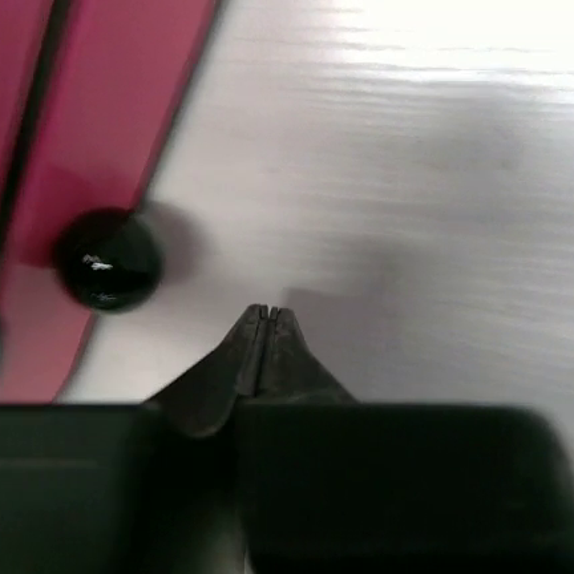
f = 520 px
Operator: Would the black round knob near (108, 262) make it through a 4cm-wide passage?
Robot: yes
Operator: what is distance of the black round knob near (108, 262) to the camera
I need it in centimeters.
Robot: 14.2
